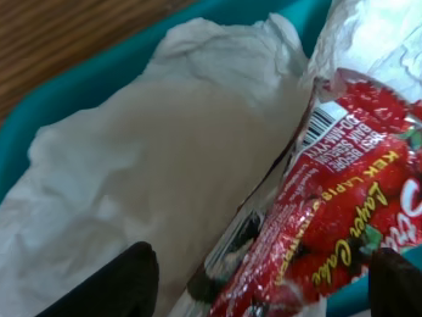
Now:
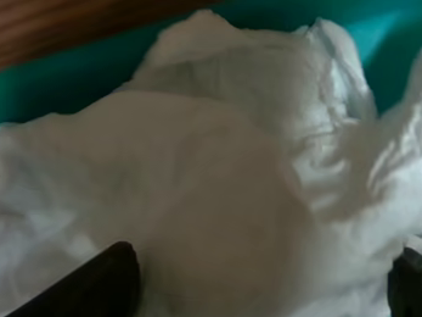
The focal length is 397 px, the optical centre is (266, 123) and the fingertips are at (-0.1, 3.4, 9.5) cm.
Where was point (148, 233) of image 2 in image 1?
[155, 186]
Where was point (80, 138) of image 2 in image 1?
[103, 123]
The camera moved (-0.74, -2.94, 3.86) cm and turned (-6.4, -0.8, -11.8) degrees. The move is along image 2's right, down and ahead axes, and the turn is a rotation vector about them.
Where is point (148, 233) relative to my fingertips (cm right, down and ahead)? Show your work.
Match in image 1: (155, 186)
Lens distortion: small
Corrected for the turn = (155, 186) rotated by (6.4, 0.8, 11.8) degrees = (156, 118)
Parallax in y = 118 - 233 = -115 px
Pixels from centre = 118 - 123 = -5 px
Depth = (focal length * move down - pixels from centre * move ahead) / parallax = (397 * (-2.94) - (-5) * 3.86) / (-115) = (-1167.18 - (-19.3)) / (-115) = -1147.88 / (-115) = 10.0 cm
Right of the camera = (x - centre x) * depth / focal length = (148 - 266) * 10.0 / 397 = -3.0 cm
Down from the camera = (y - centre y) * depth / focal length = (233 - 123) * 10.0 / 397 = 2.8 cm
Offset = (right, down, depth) - fingertips = (-3.0, 2.8, 10.0) - (-0.1, 3.4, 9.5) = (-2.9, -0.6, 0.5) cm
Between the fingers? maybe
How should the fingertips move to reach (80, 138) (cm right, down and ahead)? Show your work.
Match in image 1: (103, 123)
Lens distortion: small
Corrected for the turn = (103, 123) rotated by (6.4, 0.8, 11.8) degrees = (116, 46)
Parallax in y = 46 - 138 = -92 px
Pixels from centre = 46 - 123 = -77 px
Depth = (focal length * move down - pixels from centre * move ahead) / parallax = (397 * (-2.94) - (-77) * 3.86) / (-92) = (-1167.18 - (-297.22)) / (-92) = -869.96 / (-92) = 9.5 cm
Right of the camera = (x - centre x) * depth / focal length = (80 - 266) * 9.5 / 397 = -4.5 cm
Down from the camera = (y - centre y) * depth / focal length = (138 - 123) * 9.5 / 397 = 0.4 cm
Offset = (right, down, depth) - fingertips = (-4.5, 0.4, 9.5) - (-0.1, 3.4, 9.5) = (-4.4, -3.0, 0.0) cm
Between the fingers? no
